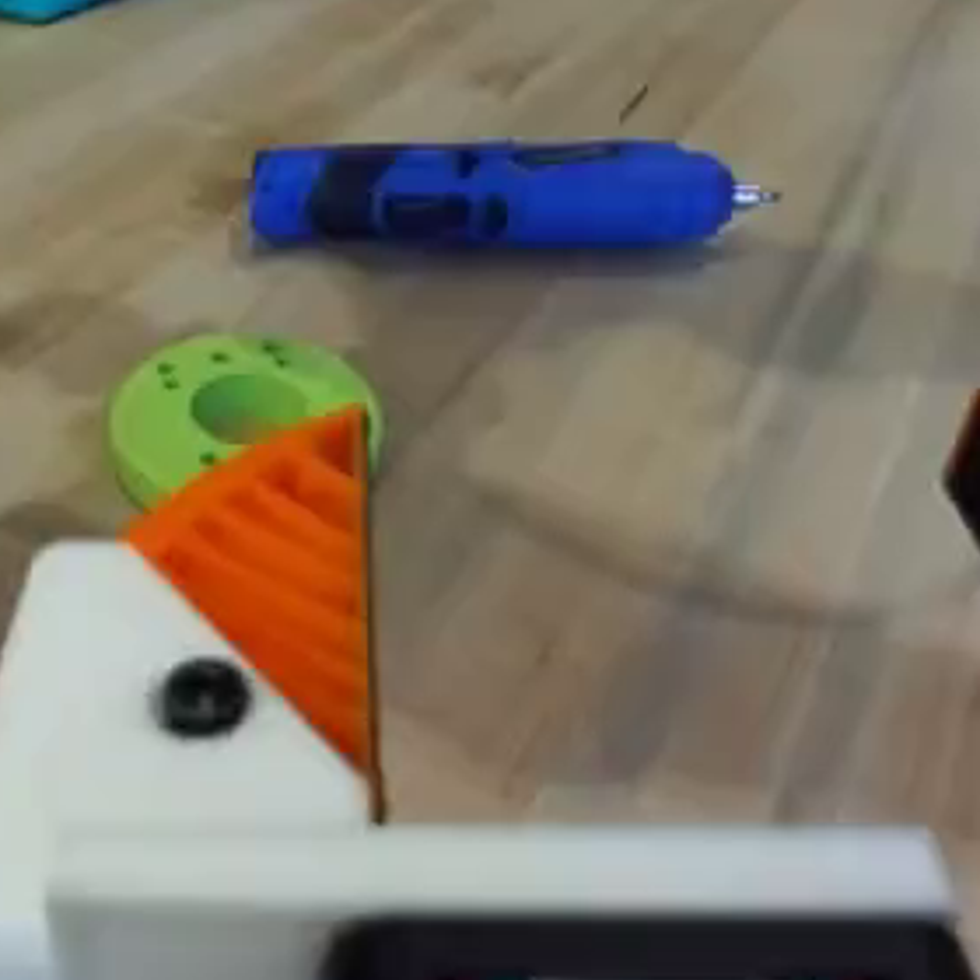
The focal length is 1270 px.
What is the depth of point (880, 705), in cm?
36.5
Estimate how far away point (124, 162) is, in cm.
57.7
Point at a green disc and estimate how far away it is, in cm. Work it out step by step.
Location: (222, 390)
Endpoints: (108, 433), (366, 384)
Span in the image = sqrt((366 - 108)**2 + (433 - 384)**2) = 263 px
Real span ~ 8.7 cm
Distance = focal length * real span / span in the image = 1270 * 8.7 / 263 = 42.0 cm
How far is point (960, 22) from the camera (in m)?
0.808
